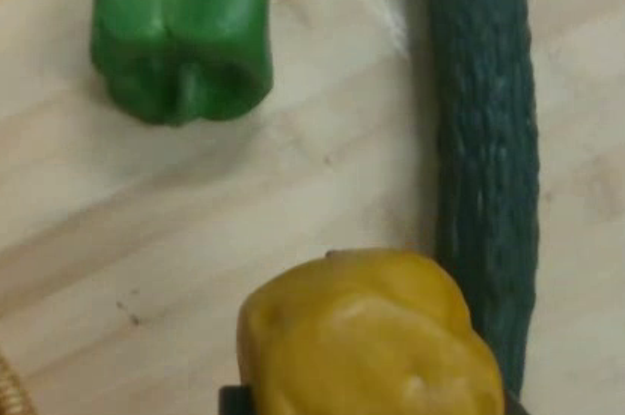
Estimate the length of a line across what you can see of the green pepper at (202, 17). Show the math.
Actual size ≈ 5.7 cm
Endpoints: (92, 17), (268, 17)
Size in pixels = 268 - 92 = 176 px
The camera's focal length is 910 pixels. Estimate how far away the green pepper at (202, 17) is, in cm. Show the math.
Distance from the camera = focal length * actual size / size in pixels = 910 * 5.7 / 176 = 29.5 cm
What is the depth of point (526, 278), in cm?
31.0
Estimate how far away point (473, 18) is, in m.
0.311
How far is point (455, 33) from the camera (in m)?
0.314
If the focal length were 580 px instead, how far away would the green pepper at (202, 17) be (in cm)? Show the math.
Distance from the camera = focal length * actual size / size in pixels = 580 * 5.7 / 176 = 18.8 cm
